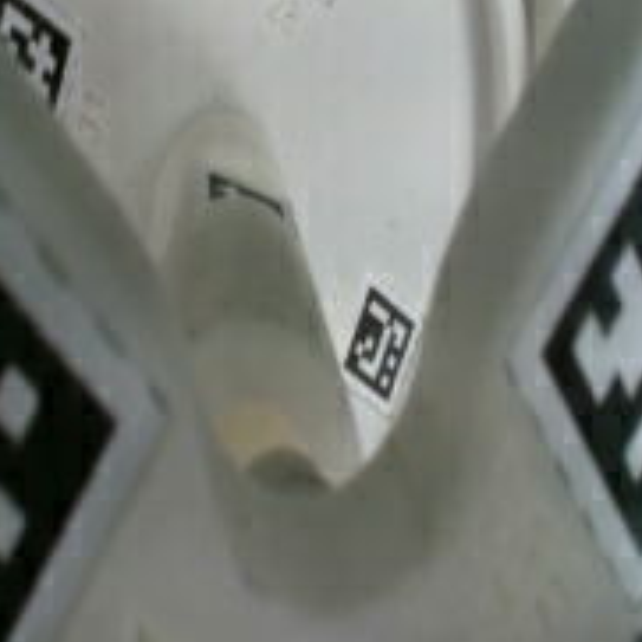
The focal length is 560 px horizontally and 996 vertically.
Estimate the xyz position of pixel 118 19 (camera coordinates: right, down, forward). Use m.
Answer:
(-0.060, -0.050, 0.165)

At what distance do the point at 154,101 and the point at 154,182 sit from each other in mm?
15

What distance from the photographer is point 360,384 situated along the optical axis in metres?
0.21

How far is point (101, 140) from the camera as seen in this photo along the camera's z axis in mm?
171

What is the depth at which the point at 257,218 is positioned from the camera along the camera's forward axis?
0.12 metres

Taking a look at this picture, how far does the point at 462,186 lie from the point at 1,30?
15.0 cm

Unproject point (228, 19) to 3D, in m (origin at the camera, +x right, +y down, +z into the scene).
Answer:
(-0.029, -0.053, 0.172)

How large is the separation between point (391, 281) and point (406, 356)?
1.9 cm

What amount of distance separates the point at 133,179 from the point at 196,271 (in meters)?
0.08

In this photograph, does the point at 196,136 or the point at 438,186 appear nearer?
the point at 196,136

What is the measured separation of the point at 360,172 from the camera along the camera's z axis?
7.59 inches

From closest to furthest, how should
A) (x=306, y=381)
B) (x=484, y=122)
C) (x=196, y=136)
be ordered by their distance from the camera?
1. (x=306, y=381)
2. (x=196, y=136)
3. (x=484, y=122)

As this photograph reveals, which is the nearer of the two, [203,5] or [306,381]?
[306,381]

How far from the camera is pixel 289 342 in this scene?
95 millimetres

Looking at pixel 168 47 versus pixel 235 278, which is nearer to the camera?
pixel 235 278

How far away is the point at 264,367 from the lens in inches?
3.69

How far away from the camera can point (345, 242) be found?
19.8cm

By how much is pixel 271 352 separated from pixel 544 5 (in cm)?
13.8

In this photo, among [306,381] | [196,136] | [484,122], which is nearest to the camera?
[306,381]

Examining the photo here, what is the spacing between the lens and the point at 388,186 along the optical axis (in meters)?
0.20

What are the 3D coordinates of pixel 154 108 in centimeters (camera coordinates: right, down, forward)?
(-5.2, -3.7, 17.3)

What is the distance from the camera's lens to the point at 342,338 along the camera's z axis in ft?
0.68
